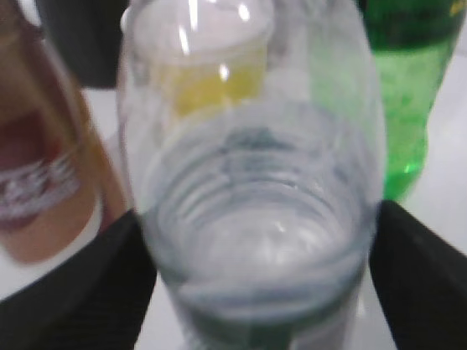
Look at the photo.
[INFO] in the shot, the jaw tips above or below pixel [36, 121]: below
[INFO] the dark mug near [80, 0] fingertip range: 21.8 centimetres
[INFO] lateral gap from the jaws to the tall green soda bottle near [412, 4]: right: 4.6 centimetres
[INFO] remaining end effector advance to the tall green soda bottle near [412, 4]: 3.3 centimetres
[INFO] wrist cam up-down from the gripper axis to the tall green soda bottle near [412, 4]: up: 6.2 centimetres
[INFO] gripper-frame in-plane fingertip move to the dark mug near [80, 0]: left: 11.3 centimetres, then up: 5.1 centimetres
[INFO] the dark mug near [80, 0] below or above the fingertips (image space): above
